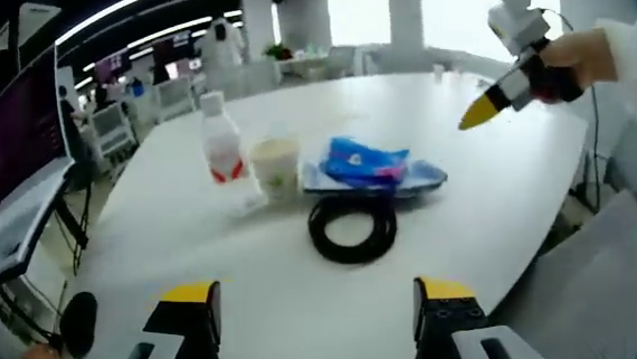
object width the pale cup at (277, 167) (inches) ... 2.4
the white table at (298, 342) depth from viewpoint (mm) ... 179
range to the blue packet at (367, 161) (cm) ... 36.9
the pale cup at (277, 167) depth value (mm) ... 312
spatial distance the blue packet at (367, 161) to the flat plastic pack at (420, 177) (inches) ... 3.5
